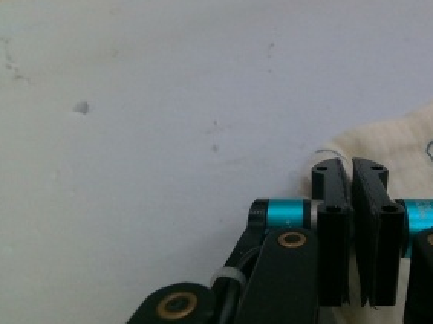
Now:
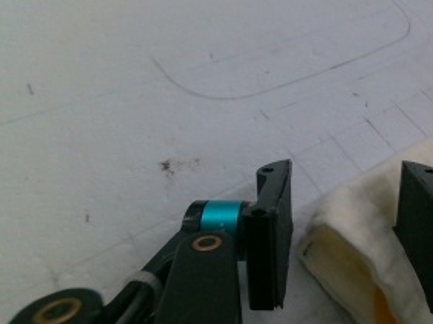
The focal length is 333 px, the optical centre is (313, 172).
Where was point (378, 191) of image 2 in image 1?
moved
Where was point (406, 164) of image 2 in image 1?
on the gripper
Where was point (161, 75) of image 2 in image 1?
hidden
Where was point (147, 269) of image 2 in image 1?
on the gripper
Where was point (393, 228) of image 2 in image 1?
moved
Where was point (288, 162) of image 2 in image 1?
on the gripper
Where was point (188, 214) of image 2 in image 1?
on the gripper
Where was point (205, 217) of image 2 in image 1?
on the gripper
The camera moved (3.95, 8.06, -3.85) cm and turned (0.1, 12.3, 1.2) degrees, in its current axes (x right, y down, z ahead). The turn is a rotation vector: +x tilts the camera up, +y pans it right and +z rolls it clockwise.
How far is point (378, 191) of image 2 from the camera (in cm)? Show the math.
Same point in image 1: it moved, so can't triangulate
Depth ≈ 10.0 cm
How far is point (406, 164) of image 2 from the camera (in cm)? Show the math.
Same point in image 1: it moves with the camera, so can't triangulate
Depth ≈ 9.5 cm
